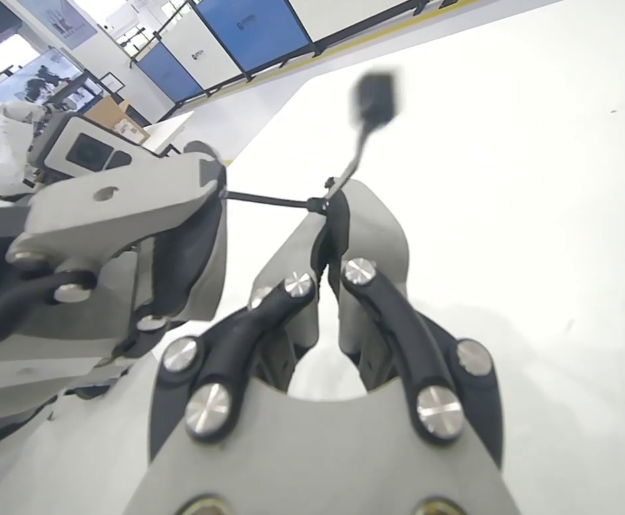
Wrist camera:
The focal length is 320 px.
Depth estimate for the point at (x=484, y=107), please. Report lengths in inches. 10.8in
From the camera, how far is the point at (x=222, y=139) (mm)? 2473mm
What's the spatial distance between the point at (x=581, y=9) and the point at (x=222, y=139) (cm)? 255.2cm
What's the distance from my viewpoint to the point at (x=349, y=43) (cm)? 218.2cm
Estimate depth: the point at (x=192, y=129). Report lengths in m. 3.118m
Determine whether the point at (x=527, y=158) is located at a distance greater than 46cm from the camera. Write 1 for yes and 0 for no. 0
